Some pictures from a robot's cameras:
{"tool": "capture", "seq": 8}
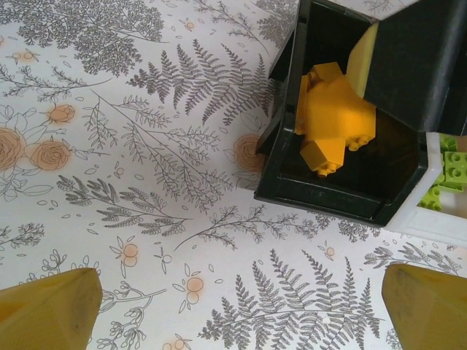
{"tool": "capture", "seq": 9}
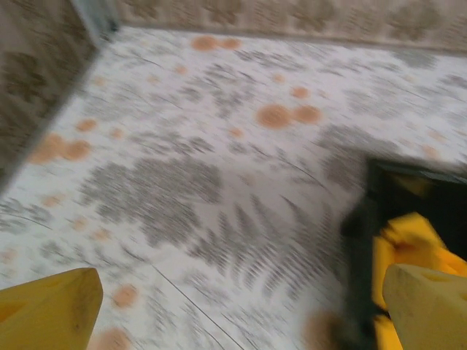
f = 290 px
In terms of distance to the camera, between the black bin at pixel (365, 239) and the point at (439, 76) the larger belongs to the point at (439, 76).
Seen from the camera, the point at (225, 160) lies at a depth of 321 millimetres.
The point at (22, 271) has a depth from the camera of 267 millimetres.
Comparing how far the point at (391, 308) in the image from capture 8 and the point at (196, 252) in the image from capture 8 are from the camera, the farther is the point at (196, 252) in the image from capture 8.
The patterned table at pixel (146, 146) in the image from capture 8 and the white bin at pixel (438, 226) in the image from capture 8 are 268 millimetres apart.
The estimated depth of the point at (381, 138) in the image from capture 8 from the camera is 268 millimetres.
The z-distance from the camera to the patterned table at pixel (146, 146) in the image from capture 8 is 255 millimetres.
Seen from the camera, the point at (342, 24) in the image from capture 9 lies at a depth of 429 millimetres.
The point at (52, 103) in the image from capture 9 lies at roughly 443 millimetres from the camera.
